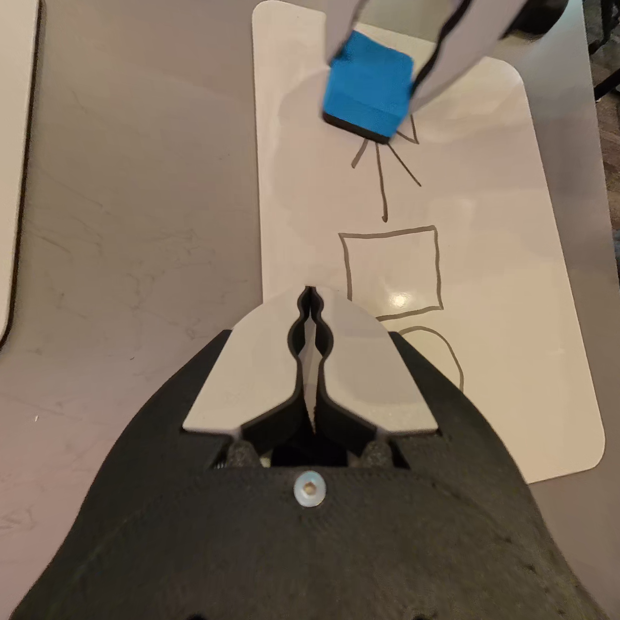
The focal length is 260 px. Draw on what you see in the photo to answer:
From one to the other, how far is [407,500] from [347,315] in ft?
0.211

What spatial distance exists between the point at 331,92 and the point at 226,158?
0.072 metres

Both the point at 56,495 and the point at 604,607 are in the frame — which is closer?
the point at 56,495

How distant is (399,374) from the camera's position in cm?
7.8

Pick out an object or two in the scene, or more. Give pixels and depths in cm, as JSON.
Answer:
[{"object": "drawn circle", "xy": [442, 349], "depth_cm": 16.3}, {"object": "grey marbled tabletop", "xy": [134, 201], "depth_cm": 13.5}, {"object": "drawn square", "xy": [390, 272], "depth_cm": 16.4}, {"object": "white rounded-corner whiteboard", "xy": [503, 268], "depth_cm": 18.6}, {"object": "hand-drawn triangle", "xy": [411, 132], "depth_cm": 18.7}, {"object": "drawn arrow", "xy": [382, 181], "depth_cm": 17.4}]

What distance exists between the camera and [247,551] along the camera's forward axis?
0.042m

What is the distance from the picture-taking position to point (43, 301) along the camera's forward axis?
11.8 cm

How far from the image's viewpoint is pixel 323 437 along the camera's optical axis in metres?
0.136

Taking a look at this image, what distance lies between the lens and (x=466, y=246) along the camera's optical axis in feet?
0.595

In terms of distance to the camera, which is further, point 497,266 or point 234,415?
point 497,266

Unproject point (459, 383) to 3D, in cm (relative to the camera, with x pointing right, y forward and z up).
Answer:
(9.3, 16.2, -4.6)

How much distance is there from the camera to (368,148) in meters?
0.175

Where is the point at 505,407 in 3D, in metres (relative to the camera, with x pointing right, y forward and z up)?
(0.125, 0.167, -0.062)

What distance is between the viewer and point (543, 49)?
24.2 centimetres

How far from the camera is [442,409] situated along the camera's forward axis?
6.8 centimetres

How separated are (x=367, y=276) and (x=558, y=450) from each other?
171 mm

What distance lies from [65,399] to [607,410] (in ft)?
1.084
